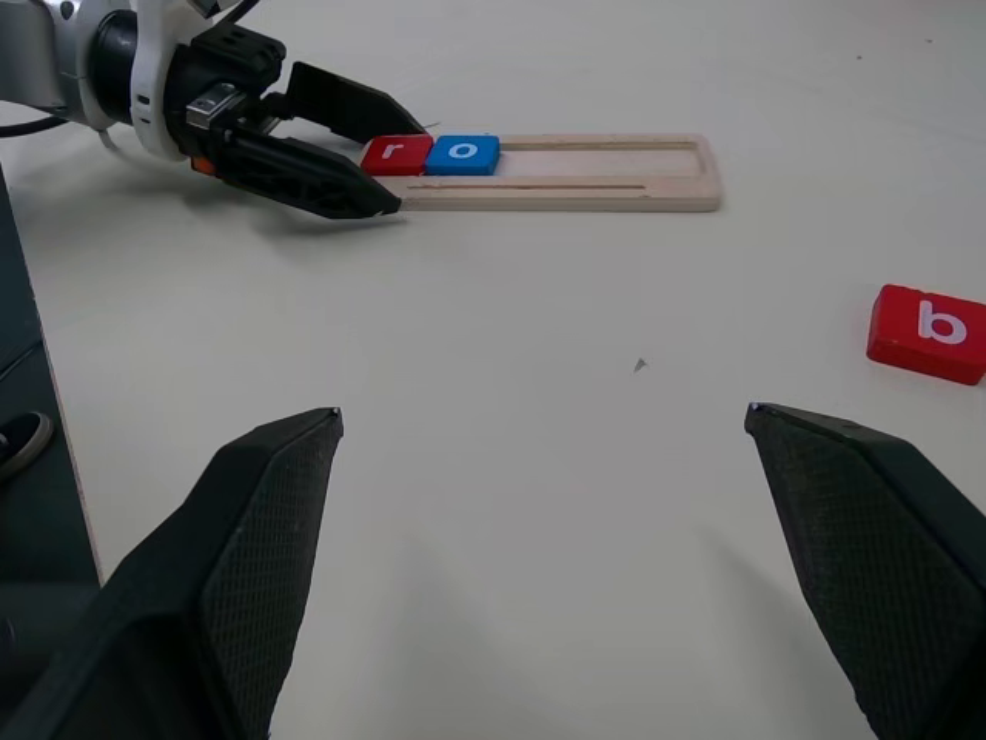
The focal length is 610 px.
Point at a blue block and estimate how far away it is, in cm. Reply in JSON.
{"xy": [456, 154], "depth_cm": 28.5}
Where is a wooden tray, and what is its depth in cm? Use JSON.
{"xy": [546, 173], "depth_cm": 28.6}
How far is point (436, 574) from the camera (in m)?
0.150
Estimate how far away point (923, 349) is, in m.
0.183
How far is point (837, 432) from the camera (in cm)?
8.0
